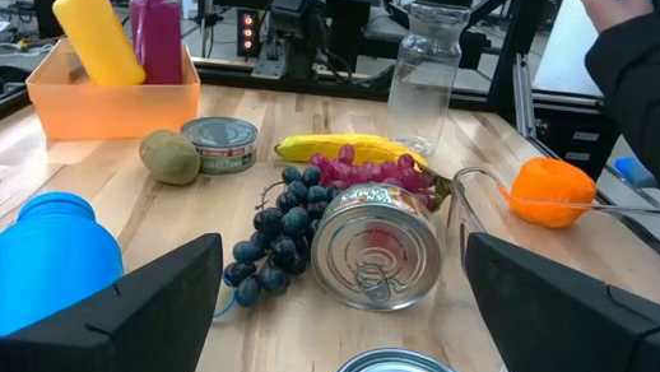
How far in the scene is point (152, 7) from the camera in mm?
447

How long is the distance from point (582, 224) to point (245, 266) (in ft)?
1.168

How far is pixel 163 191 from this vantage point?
39.1 cm

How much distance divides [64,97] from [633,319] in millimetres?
509

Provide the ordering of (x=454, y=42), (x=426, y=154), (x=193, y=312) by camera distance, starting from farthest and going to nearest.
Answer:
(x=426, y=154)
(x=454, y=42)
(x=193, y=312)

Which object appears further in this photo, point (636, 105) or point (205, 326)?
point (636, 105)

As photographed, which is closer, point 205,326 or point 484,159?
point 205,326

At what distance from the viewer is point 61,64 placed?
54.8cm

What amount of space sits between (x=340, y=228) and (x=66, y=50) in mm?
532

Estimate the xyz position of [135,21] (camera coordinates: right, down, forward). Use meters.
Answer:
(-0.222, -0.188, 0.453)

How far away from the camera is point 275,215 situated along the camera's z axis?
1.010 ft

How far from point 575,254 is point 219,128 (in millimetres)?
375

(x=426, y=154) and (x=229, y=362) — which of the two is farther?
(x=426, y=154)

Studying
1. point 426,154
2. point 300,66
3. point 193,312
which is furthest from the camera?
point 300,66

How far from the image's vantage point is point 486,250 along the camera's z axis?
10.0cm

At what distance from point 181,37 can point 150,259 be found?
298 mm

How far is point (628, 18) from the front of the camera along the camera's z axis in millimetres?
457

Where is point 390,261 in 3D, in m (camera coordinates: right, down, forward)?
(0.039, 0.050, 0.275)

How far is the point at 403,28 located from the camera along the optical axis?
1.150m

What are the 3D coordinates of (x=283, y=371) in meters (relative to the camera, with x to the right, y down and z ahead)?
(-0.027, 0.108, 0.241)

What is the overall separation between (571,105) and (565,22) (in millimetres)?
2339

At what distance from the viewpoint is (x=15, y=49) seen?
11.433 ft

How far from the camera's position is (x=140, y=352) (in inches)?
2.54
